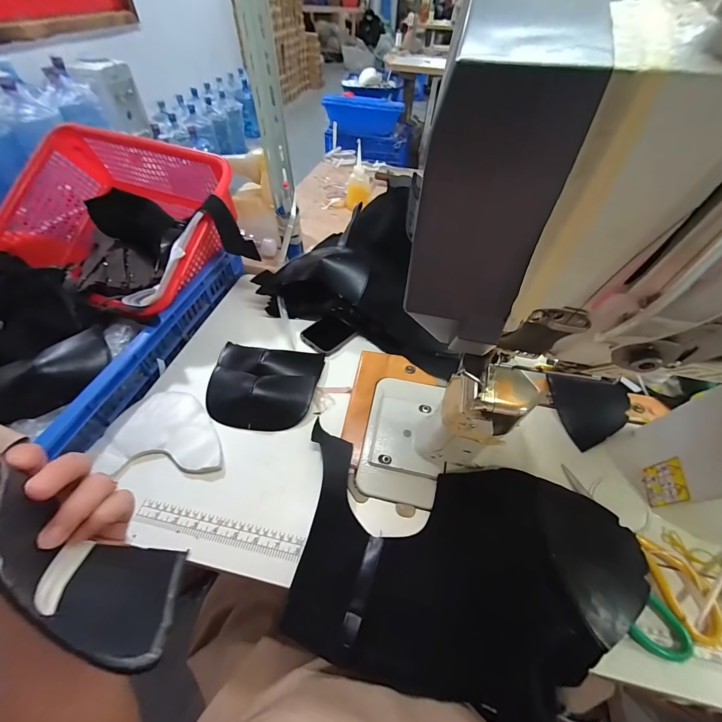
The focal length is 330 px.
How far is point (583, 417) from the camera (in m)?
0.46
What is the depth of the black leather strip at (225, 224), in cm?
58.1
